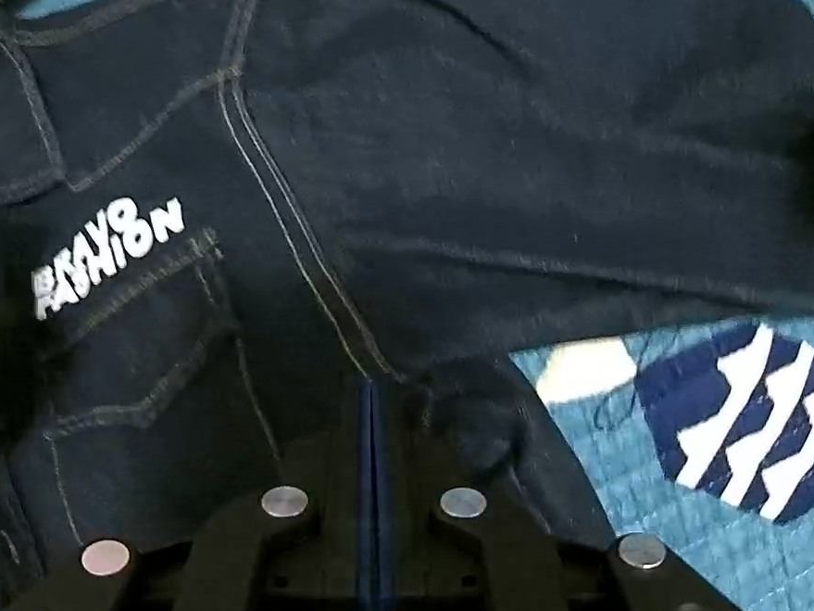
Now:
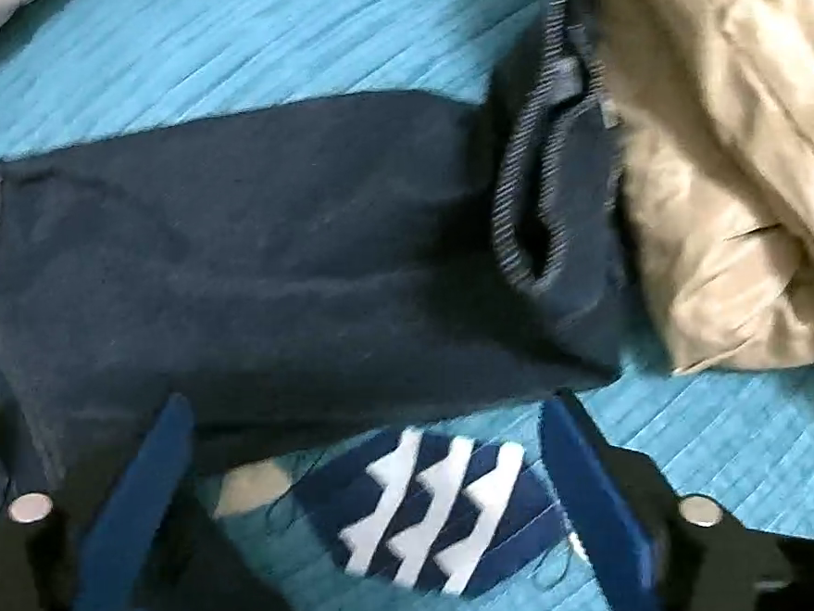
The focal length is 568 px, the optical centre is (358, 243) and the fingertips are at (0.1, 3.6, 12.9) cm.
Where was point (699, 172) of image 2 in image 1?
out of view
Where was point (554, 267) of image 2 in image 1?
out of view
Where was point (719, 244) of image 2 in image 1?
out of view
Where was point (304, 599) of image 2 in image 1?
[622, 511]
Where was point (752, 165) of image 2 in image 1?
out of view
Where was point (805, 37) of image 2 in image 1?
out of view
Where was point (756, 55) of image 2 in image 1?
out of view
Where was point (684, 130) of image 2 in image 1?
out of view
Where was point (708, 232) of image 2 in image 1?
out of view
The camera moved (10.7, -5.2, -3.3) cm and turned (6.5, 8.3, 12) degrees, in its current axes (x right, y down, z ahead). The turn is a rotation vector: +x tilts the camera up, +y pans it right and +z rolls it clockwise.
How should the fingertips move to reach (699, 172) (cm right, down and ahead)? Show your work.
Same point in image 1: out of view, so can't triangulate
Depth by eye ≈ 16.1 cm
Right of the camera ≈ 11.2 cm
Down from the camera ≈ -2.3 cm
From the fingertips = (right, down, depth) - fingertips = (11.2, -2.3, 16.1) - (0.1, 3.6, 12.9) = (11.1, -5.9, 3.2) cm
If I closed now, would that point be between the fingertips? no
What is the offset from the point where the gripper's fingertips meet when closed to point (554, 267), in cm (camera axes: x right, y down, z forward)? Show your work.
Same point in image 1: out of view, so can't triangulate
Depth by eye ≈ 14.3 cm
Right of the camera ≈ 5.2 cm
Down from the camera ≈ 0.6 cm
From the fingertips = (right, down, depth) - fingertips = (5.2, 0.6, 14.3) - (0.1, 3.6, 12.9) = (5.1, -3.0, 1.4) cm
If I closed now, would that point be between the fingertips? no
